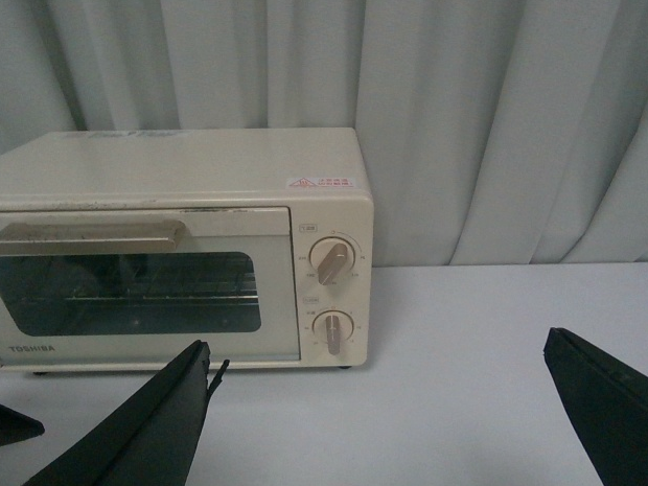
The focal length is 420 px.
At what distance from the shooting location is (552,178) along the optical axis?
49.7 centimetres

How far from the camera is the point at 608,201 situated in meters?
0.53

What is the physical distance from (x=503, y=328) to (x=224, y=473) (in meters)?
0.34

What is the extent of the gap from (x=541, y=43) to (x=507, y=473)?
1.325ft

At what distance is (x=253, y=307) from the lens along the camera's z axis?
368mm

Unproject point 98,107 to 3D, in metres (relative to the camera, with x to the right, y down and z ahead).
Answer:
(-0.260, -0.157, 0.482)

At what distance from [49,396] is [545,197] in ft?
1.96

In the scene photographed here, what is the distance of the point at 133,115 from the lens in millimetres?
472

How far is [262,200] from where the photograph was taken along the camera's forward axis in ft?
1.03

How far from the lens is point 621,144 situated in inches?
19.54

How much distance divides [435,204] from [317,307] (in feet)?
0.85

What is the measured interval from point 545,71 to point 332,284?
0.32 metres

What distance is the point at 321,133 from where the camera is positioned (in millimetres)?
461

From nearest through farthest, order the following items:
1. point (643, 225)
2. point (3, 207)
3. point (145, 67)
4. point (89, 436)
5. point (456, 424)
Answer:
point (89, 436) < point (3, 207) < point (456, 424) < point (145, 67) < point (643, 225)

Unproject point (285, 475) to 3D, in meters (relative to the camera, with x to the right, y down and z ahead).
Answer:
(-0.031, 0.192, 0.339)

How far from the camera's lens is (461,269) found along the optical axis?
59.6cm

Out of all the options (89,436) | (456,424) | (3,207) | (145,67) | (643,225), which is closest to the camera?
(89,436)

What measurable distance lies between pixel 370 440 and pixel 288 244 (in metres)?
0.19

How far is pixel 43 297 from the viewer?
367 mm

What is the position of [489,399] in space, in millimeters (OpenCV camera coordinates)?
(163, 154, 402)

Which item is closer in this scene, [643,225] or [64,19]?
[64,19]

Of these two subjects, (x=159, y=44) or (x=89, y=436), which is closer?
(x=89, y=436)
